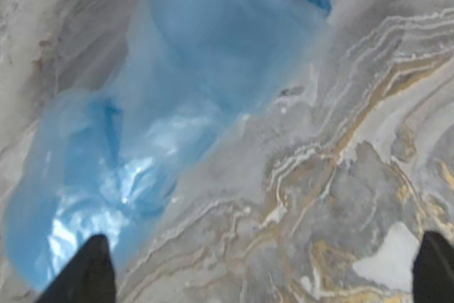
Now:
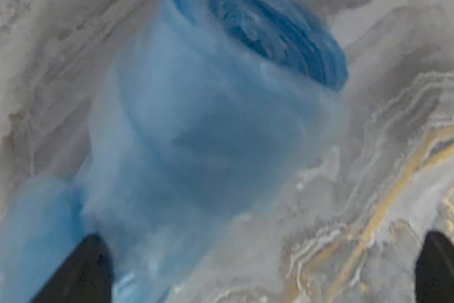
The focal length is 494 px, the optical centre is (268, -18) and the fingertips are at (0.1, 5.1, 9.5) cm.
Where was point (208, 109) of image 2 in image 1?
[228, 19]
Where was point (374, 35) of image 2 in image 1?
out of view
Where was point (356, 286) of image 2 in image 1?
[326, 198]
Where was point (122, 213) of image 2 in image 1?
[148, 110]
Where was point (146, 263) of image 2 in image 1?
[166, 150]
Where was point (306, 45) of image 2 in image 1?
out of view
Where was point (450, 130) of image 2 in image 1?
[409, 65]
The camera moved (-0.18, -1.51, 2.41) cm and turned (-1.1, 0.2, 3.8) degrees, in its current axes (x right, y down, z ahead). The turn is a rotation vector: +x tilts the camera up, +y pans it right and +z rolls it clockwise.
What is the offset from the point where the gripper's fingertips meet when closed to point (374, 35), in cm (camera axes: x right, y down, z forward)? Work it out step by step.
In image 1: out of view, so can't triangulate
Depth by eye ~ 11.3 cm
Right of the camera = (x - centre x) * depth / focal length = (374 - 268) * 11.3 / 494 = 2.4 cm
Down from the camera = (y - centre y) * depth / focal length = (35 - (-18)) * 11.3 / 494 = 1.2 cm
Offset = (right, down, depth) - fingertips = (2.4, 1.2, 11.3) - (0.1, 5.1, 9.5) = (2.3, -3.9, 1.8) cm
Would closing now pinch that exact spot? no
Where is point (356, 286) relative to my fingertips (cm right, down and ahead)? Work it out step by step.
In image 1: (326, 198)
Lens distortion: small
Without the rotation = (326, 198) rotated by (1.1, -0.2, -3.8) degrees = (338, 182)
Disparity in y = 182 - 286 = -104 px
Pixels from centre = 182 - (-18) = 200 px
Depth = (focal length * move down - pixels from centre * move ahead) / disparity = (494 * (-1.51) - 200 * 2.41) / (-104) = (-745.94 - 482) / (-104) = -1227.94 / (-104) = 11.8 cm
Right of the camera ~ 2.1 cm
Down from the camera ~ 6.8 cm
Offset = (right, down, depth) - fingertips = (2.1, 6.8, 11.8) - (0.1, 5.1, 9.5) = (2.0, 1.7, 2.3) cm
Would closing now pinch that exact spot? no
